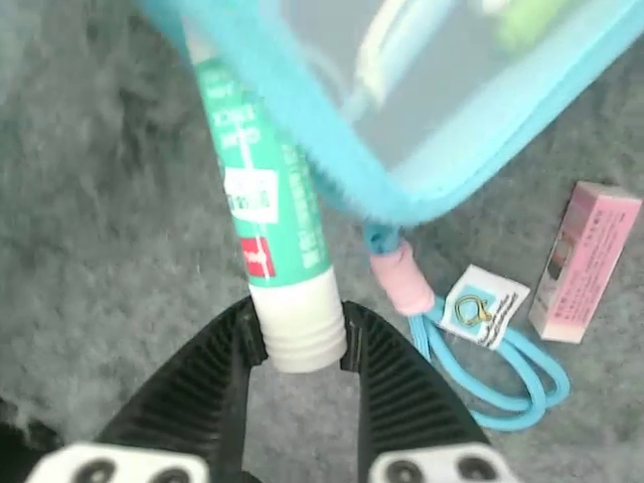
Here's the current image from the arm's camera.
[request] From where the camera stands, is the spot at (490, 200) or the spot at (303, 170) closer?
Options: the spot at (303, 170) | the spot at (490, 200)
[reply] the spot at (303, 170)
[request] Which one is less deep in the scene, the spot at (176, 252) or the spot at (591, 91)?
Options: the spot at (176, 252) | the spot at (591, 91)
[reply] the spot at (591, 91)
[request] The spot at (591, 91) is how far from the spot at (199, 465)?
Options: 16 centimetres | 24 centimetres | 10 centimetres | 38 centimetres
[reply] 16 centimetres
